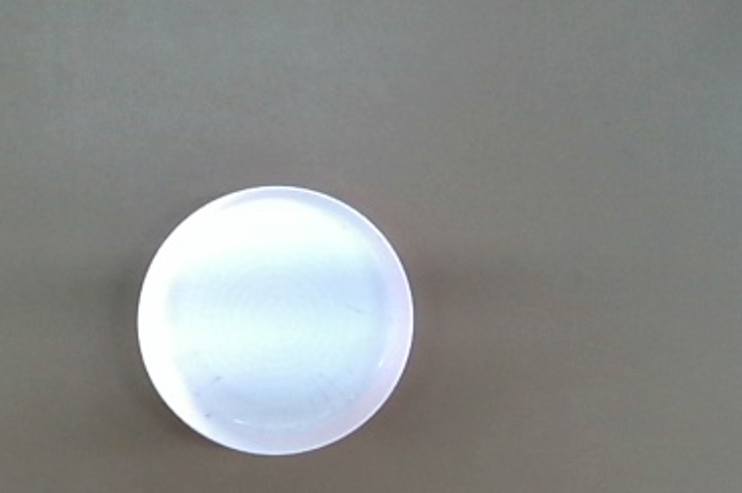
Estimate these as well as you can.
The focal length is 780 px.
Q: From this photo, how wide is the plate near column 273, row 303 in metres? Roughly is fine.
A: 0.18 m
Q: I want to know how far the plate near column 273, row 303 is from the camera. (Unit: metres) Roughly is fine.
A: 0.53 m
